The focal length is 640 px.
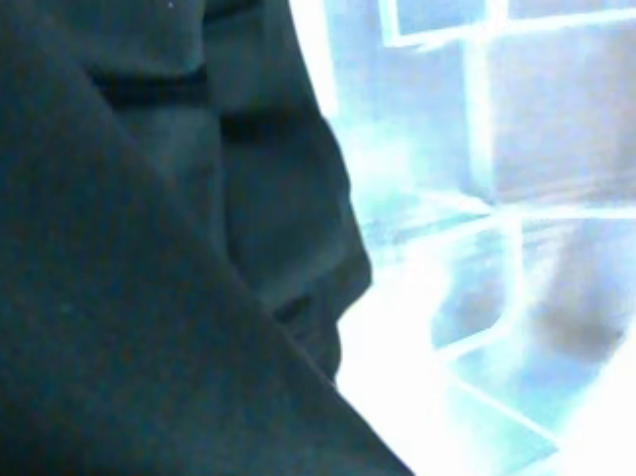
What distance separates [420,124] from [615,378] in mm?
254

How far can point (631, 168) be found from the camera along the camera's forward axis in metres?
0.46

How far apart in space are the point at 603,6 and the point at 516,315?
19.2 centimetres

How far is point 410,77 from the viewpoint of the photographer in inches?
13.34

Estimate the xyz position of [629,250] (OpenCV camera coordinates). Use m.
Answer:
(0.204, 0.009, 0.466)

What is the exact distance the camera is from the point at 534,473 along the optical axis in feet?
1.40

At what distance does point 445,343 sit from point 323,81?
0.550ft

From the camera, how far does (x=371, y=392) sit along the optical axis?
354 mm

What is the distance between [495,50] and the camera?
37.1 cm

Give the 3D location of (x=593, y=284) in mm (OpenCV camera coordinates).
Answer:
(176, 31, 449)

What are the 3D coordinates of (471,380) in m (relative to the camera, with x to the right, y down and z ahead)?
(0.089, 0.085, 0.397)

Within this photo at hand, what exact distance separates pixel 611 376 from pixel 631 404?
0.04m

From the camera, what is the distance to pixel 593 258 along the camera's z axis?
446mm

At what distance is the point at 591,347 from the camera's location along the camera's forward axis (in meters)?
0.46

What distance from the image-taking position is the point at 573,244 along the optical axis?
43.3 cm

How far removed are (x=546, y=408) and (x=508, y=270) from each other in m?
0.10

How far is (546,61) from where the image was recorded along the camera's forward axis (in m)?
0.40
